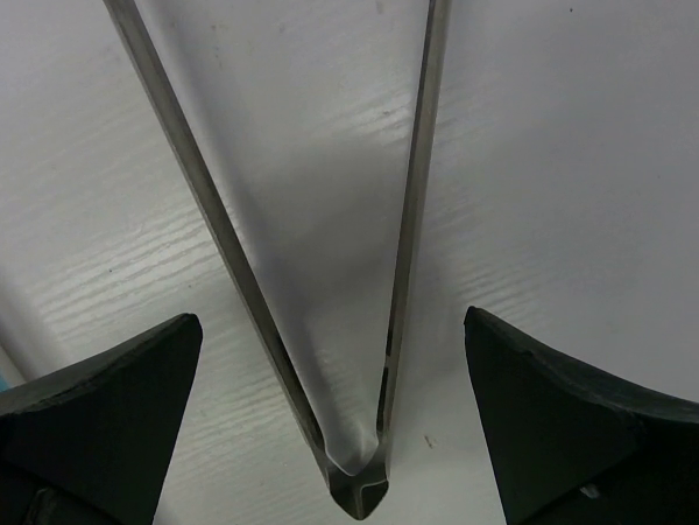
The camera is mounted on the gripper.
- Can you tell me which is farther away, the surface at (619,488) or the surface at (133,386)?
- The surface at (133,386) is more distant.
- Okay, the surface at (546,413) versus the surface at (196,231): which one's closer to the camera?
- The surface at (546,413).
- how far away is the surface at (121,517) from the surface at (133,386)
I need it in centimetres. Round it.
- Somewhere around 3 cm.
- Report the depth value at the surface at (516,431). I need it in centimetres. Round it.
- 10 cm or so.
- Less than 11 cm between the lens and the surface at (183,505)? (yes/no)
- No
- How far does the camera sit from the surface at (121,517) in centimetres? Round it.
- Close to 10 cm.
